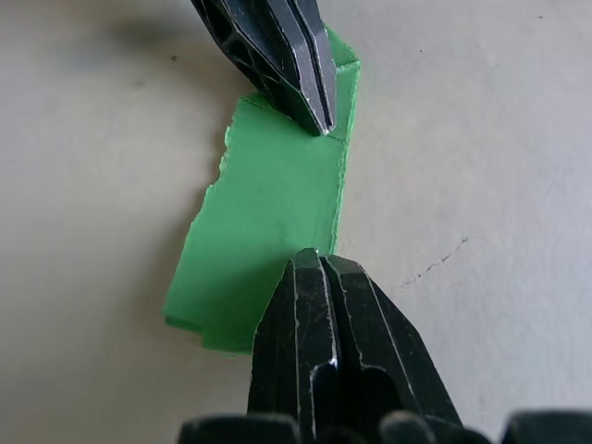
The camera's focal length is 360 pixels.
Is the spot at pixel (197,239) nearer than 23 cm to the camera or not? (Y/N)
Y
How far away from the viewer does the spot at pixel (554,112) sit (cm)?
I'd say 14.9 cm.
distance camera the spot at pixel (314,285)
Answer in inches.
3.0 in or so.
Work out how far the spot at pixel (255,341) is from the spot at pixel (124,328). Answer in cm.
Around 4.4 cm, point to point.
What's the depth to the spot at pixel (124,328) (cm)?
Around 9.1 cm.
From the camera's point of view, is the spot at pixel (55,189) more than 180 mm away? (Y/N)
N
